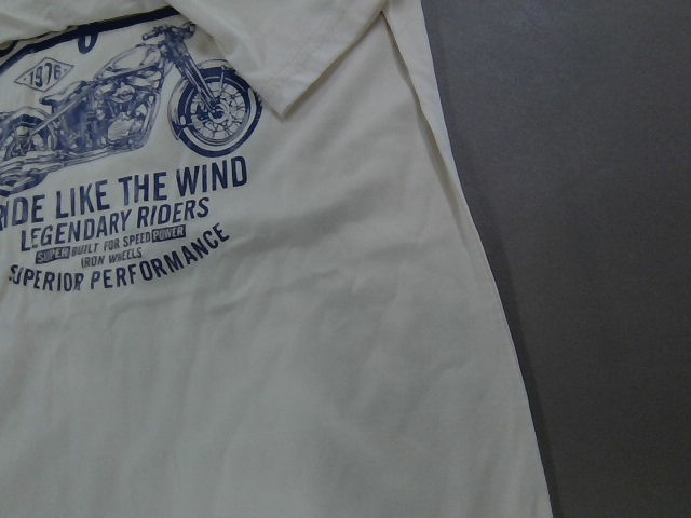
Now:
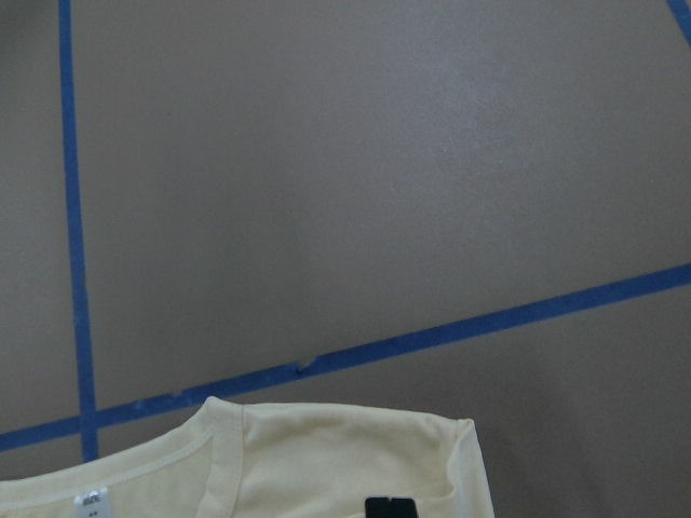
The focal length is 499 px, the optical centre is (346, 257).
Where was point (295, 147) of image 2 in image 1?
out of view
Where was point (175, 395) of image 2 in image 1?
out of view
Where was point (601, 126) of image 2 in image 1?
out of view
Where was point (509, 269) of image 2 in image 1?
out of view
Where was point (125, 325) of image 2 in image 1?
out of view
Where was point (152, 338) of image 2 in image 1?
out of view
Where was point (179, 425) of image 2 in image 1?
out of view
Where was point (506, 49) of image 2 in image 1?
out of view
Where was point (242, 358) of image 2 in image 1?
out of view
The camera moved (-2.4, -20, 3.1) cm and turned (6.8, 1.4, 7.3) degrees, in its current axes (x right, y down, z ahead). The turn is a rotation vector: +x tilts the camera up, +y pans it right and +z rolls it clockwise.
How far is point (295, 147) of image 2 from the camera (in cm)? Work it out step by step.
Same point in image 1: out of view, so can't triangulate
Estimated depth ≈ 31.6 cm
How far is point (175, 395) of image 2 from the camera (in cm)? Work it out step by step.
Same point in image 1: out of view, so can't triangulate
Estimated depth ≈ 28.5 cm
